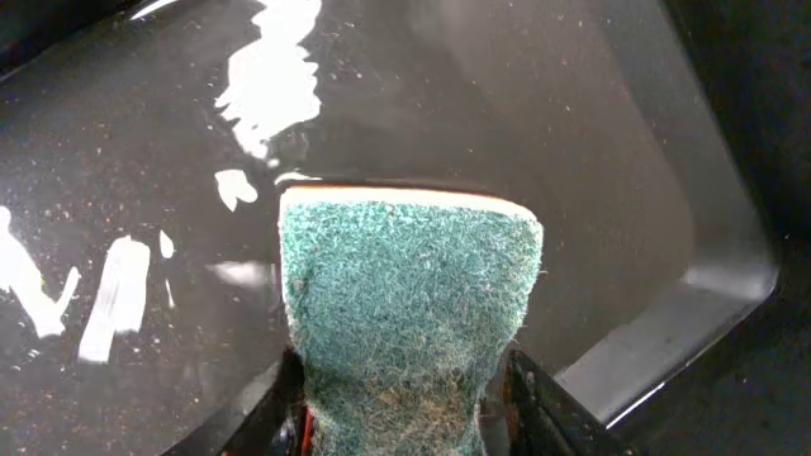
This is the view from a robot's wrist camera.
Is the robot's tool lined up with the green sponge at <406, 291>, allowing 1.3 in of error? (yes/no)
yes
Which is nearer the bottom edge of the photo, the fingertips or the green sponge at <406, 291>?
the fingertips
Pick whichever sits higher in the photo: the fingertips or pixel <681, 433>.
the fingertips
